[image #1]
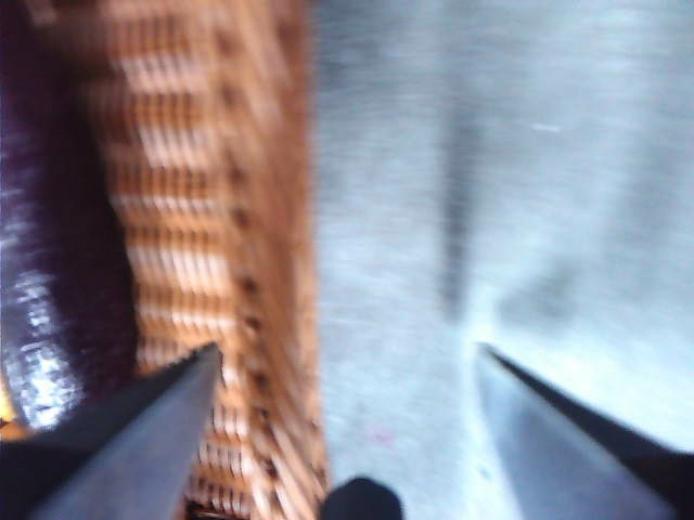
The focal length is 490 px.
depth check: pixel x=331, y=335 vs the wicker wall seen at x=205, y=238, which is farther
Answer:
Pixel x=331, y=335.
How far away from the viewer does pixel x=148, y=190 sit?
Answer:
Around 6in.
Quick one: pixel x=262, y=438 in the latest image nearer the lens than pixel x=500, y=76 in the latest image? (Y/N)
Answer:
Y.
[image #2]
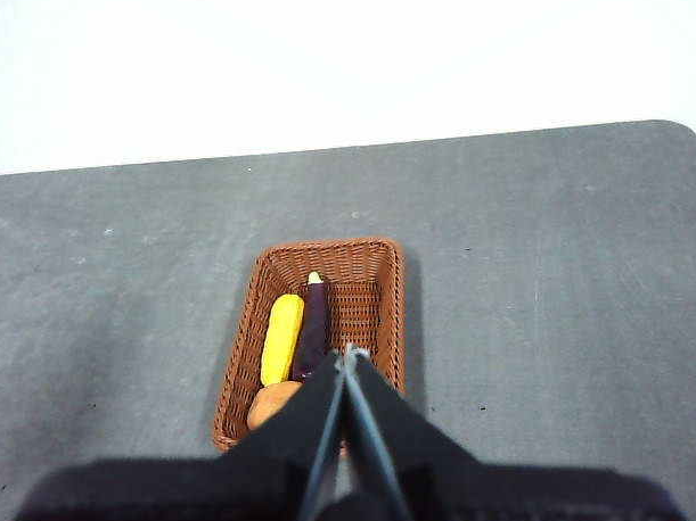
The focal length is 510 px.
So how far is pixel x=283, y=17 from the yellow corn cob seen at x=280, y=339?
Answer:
Around 19in.
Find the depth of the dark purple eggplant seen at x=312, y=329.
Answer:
Around 23in.
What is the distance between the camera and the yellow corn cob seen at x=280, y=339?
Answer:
Around 23in.
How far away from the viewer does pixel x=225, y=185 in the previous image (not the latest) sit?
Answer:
Around 5in.
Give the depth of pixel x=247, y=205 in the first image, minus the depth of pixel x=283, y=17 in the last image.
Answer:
-25in.
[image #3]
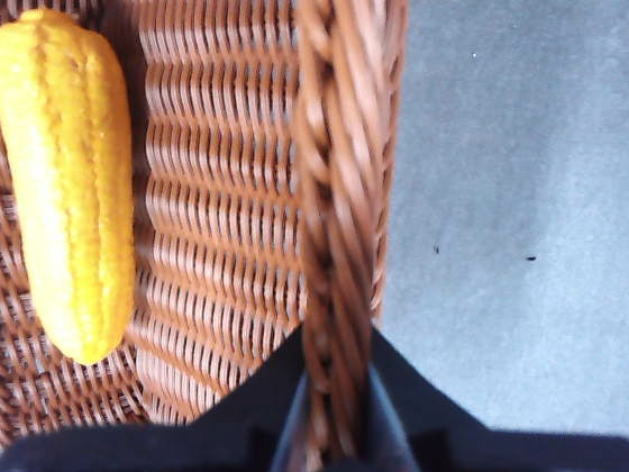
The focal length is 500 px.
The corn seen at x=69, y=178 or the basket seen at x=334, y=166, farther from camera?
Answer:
The corn.
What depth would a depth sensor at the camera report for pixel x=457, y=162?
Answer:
Around 11in.
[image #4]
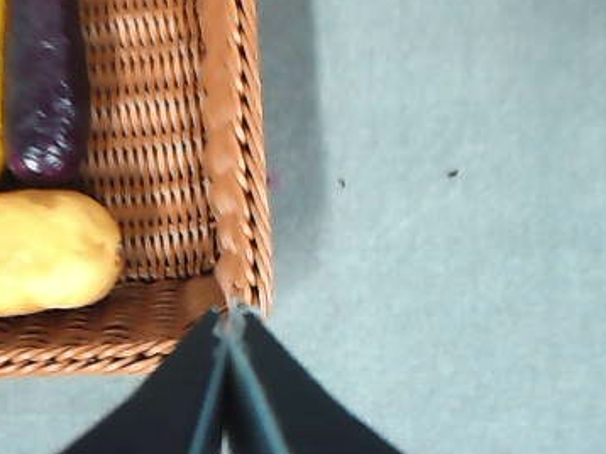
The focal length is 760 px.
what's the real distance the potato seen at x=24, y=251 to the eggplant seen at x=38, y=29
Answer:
Around 4in.
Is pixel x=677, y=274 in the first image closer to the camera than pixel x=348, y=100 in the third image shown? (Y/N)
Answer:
N.
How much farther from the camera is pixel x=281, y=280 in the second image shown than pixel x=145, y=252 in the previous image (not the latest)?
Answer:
18in.
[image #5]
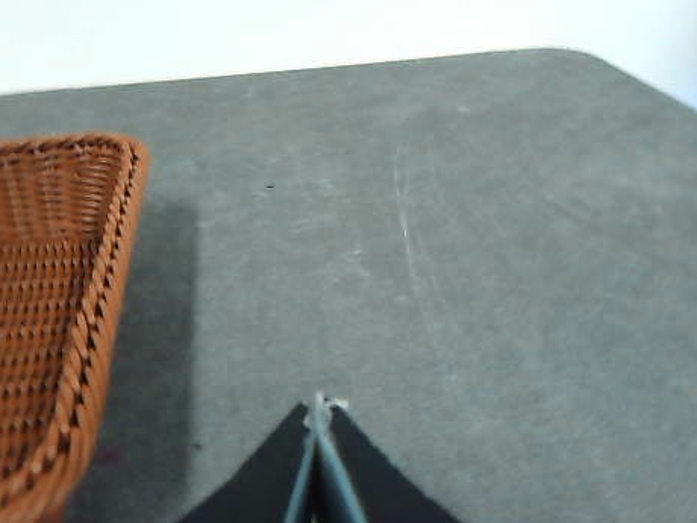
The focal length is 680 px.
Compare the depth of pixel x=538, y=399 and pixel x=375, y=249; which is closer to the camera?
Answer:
Pixel x=538, y=399.
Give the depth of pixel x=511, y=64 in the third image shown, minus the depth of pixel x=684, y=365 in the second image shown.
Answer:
-11in.
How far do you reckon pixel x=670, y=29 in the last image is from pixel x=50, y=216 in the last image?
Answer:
Around 28in.
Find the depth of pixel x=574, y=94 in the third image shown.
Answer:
Around 11in.
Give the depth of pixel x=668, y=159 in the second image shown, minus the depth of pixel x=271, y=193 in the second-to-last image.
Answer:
16in.
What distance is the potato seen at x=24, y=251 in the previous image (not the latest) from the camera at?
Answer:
Around 12in.
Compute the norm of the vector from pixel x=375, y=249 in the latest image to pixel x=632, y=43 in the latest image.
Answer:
Around 22in.
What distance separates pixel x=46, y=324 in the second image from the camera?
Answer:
Around 28in.
